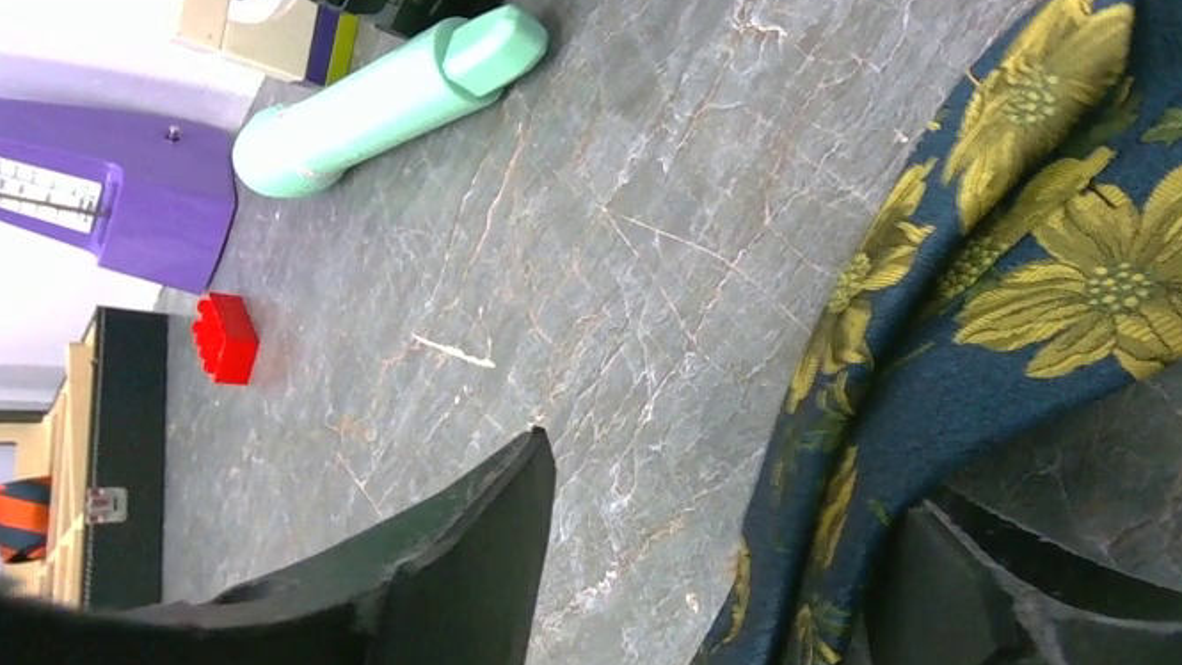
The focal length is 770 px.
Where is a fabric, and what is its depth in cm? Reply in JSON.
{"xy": [15, 504], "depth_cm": 68.5}
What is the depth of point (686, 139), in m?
0.21
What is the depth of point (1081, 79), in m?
0.10
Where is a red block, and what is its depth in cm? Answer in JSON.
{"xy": [224, 335], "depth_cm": 46.2}
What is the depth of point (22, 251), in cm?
62.8
